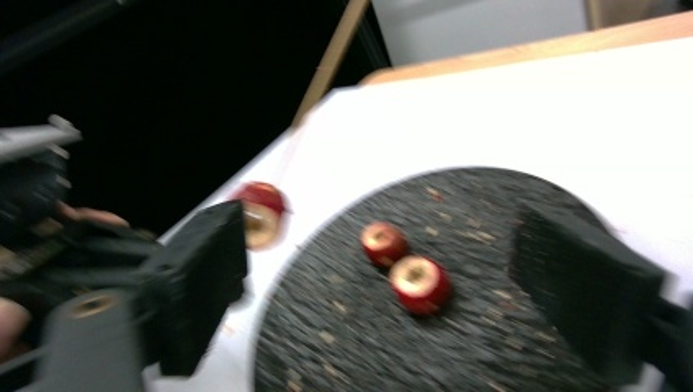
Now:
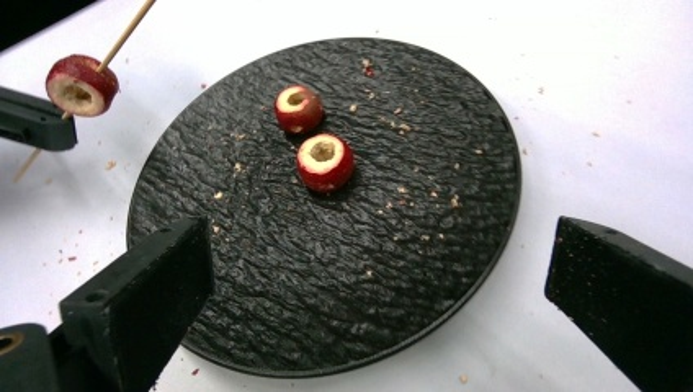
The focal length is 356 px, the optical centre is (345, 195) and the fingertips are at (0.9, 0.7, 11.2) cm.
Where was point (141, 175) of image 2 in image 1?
[259, 332]
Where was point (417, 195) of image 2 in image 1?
[524, 298]
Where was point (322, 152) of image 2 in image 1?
[415, 275]
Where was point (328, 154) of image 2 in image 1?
[421, 275]
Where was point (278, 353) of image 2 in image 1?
out of view
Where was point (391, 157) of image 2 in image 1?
[485, 267]
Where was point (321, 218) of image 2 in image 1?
[430, 339]
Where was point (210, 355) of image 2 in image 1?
out of view
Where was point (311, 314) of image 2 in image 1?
out of view
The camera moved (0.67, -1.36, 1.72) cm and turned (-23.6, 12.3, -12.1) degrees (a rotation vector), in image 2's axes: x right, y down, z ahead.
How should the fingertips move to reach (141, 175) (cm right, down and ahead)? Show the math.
Match in image 1: (259, 332)
Lens distortion: small
Without the rotation = (259, 332) rotated by (23.6, -12.3, 12.1) degrees = (167, 155)
Parallax in x = 167 - 141 = 26 px
Pixels from centre = 167 - 345 = -178 px
Depth = (focal length × move right - pixels from centre × move ahead) / parallax = (356 × 0.67 - (-178) × 1.72) / 26 = (238.52 - (-306.16)) / 26 = 544.68 / 26 = 20.9 cm
Right of the camera = (x - centre x) × depth / focal length = (141 - 345) × 20.9 / 356 = -12.0 cm
Down from the camera = (y - centre y) × depth / focal length = (175 - 195) × 20.9 / 356 = -1.2 cm
From the fingertips = (right, down, depth) - fingertips = (-12.0, -1.2, 20.9) - (0.9, 0.7, 11.2) = (-12.9, -1.9, 9.7) cm
Between the fingers? no
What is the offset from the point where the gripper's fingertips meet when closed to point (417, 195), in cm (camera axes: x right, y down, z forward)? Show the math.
Match in image 1: (524, 298)
Lens distortion: small
Without the rotation = (524, 298) rotated by (23.6, -12.3, 12.1) degrees = (423, 170)
Parallax in y = 170 - 195 = -25 px
Pixels from centre = 170 - 195 = -25 px
Depth = (focal length × move down - pixels from centre × move ahead) / parallax = (356 × (-1.36) - (-25) × 1.72) / (-25) = (-484.16 - (-43)) / (-25) = -441.16 / (-25) = 17.6 cm
Right of the camera = (x - centre x) × depth / focal length = (417 - 345) × 17.6 / 356 = 3.6 cm
Down from the camera = (y - centre y) × depth / focal length = (195 - 195) × 17.6 / 356 = 0.0 cm
From the fingertips = (right, down, depth) - fingertips = (3.6, 0.0, 17.6) - (0.9, 0.7, 11.2) = (2.7, -0.7, 6.4) cm
Between the fingers? no
